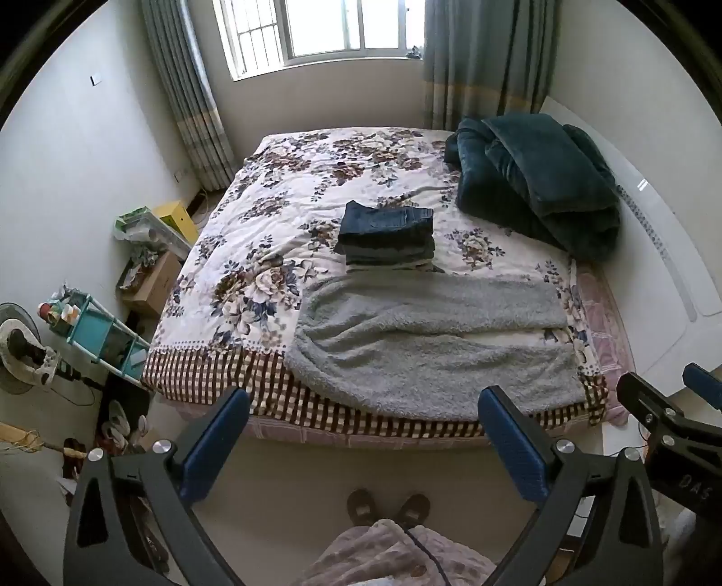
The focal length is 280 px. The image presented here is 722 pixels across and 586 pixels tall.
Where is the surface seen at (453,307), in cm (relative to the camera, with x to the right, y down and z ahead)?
(28.3, 1.1, 83.7)

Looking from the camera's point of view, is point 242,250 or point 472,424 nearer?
point 472,424

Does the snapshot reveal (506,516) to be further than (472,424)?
Yes

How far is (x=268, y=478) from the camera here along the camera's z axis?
0.982 meters

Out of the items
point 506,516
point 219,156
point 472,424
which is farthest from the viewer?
point 219,156

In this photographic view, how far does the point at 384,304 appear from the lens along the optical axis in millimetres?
844

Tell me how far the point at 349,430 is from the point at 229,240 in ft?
3.070

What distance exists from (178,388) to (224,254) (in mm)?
587

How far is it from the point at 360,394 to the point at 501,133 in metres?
1.290

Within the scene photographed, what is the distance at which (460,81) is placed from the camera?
1.350m

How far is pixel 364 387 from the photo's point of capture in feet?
2.298

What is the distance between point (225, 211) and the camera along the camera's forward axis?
1.253m

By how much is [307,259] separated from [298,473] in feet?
2.954

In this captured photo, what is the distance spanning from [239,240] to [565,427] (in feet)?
4.692

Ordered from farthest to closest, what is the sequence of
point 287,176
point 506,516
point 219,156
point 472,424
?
point 219,156, point 287,176, point 506,516, point 472,424

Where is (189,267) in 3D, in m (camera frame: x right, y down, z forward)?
(-0.790, -0.163, 1.065)

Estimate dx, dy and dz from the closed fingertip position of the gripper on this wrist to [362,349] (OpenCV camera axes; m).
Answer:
(-0.004, 0.092, 0.627)

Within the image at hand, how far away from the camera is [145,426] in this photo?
1060 mm

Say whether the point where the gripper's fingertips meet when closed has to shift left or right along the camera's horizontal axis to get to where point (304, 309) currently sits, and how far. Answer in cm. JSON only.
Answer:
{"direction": "left", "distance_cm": 18.7}

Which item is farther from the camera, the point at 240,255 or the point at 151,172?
the point at 151,172

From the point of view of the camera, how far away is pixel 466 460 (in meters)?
0.989

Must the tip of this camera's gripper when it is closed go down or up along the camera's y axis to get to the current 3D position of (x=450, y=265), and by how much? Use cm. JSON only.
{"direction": "up", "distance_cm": 17.3}

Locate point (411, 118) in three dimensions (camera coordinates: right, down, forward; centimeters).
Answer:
(36.5, -140.1, 172.0)

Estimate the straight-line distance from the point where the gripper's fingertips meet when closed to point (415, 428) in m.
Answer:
0.633

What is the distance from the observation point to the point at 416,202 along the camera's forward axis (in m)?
1.149

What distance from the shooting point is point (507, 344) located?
766mm

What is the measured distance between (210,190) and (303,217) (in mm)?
1739
